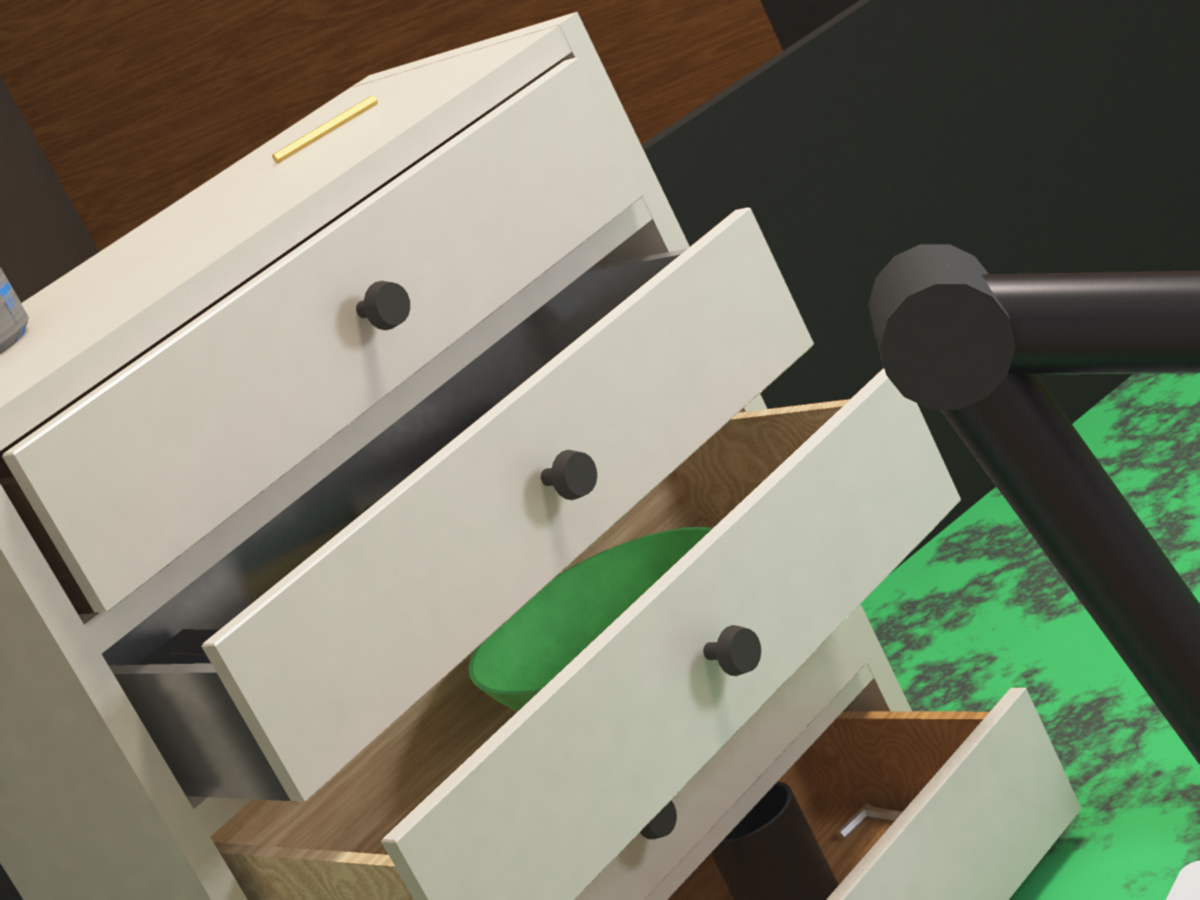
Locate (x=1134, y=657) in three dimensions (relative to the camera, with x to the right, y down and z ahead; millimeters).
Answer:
(219, 85, 1025)

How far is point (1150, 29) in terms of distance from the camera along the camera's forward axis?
2.265 m

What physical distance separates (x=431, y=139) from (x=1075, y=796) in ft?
1.931

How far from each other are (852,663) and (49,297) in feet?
1.868

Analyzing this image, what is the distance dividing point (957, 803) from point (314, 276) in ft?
1.671

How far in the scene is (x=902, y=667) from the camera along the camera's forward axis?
1950 mm

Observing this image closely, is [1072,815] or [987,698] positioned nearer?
[1072,815]

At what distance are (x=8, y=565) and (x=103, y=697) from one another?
8.6 centimetres

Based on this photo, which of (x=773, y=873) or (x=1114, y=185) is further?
(x=1114, y=185)

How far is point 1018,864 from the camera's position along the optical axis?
1.563 m

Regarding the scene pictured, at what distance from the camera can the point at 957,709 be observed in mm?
1848

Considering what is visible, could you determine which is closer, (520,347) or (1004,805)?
(1004,805)

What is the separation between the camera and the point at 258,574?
4.937 ft

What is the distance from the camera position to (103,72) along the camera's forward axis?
450.7cm

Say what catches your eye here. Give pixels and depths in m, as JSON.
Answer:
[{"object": "mug", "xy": [774, 853], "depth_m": 1.587}]

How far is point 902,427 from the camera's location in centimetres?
149.5

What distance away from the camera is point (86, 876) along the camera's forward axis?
1405mm

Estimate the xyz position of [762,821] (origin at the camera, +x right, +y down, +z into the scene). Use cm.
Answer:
(10.7, 24.4, 164.8)
